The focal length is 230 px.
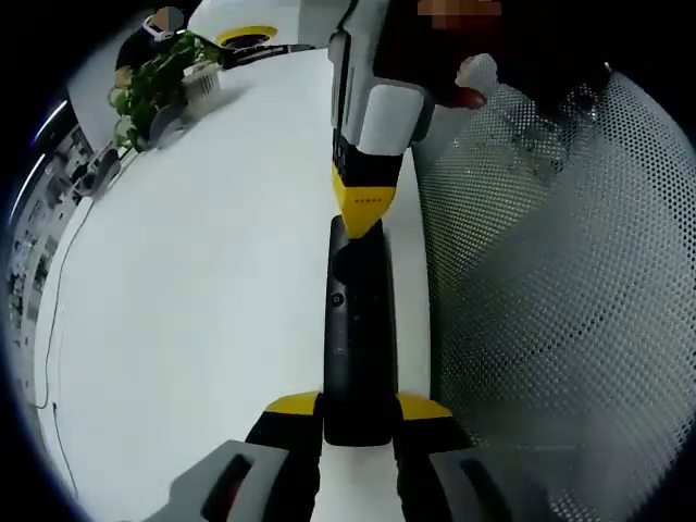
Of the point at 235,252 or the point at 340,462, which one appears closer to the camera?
the point at 340,462

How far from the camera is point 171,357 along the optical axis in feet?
0.421

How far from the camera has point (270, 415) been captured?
7.9cm

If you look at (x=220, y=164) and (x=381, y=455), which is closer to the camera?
(x=381, y=455)

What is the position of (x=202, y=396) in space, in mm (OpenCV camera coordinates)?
(-110, 83, 118)

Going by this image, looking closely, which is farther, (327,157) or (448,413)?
(327,157)

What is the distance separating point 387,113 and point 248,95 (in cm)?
53.8

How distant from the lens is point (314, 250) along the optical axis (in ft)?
0.544

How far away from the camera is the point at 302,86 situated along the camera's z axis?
350 millimetres

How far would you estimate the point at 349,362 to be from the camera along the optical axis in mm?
110

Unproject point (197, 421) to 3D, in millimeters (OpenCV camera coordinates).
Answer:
(-115, 102, 109)

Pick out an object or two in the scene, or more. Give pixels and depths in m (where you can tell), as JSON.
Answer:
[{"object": "black remote control", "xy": [356, 326], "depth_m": 0.117}, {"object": "thin dark cable", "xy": [47, 370]}, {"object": "green plant", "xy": [152, 76]}, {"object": "white table", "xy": [196, 283], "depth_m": 0.156}]

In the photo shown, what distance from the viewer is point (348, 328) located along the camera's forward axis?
0.384ft

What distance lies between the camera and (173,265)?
163mm

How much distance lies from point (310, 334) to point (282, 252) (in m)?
0.066

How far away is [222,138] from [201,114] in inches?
9.53

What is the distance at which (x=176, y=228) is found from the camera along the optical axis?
18.2 centimetres

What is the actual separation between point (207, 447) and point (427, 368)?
0.537ft
